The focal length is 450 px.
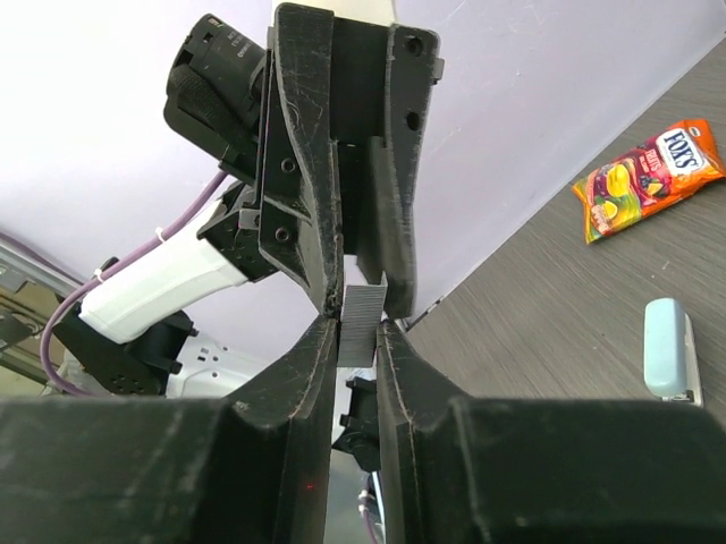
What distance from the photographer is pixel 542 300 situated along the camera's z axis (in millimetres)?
586

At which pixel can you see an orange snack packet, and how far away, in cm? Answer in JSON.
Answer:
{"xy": [649, 176], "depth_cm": 53.0}

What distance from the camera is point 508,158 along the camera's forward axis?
0.721 metres

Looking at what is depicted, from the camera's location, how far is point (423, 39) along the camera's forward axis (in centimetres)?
18.2

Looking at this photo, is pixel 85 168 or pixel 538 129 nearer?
pixel 85 168

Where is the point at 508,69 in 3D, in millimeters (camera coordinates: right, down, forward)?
(215, -302, 660)

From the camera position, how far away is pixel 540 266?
0.625 m

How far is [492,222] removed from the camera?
0.768m

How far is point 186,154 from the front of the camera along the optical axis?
25.48 inches

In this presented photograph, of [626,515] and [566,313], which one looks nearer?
[626,515]

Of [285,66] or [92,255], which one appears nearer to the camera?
[285,66]

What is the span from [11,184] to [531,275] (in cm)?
75.5

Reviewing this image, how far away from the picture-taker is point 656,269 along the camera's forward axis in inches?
19.23

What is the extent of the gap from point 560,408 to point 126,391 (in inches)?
19.26

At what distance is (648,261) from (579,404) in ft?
1.834

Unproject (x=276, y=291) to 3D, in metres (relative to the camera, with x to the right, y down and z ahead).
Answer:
(-0.159, 0.037, 0.798)

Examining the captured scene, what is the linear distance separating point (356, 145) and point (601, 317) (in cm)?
43.4

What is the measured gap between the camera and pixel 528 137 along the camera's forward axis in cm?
70.9
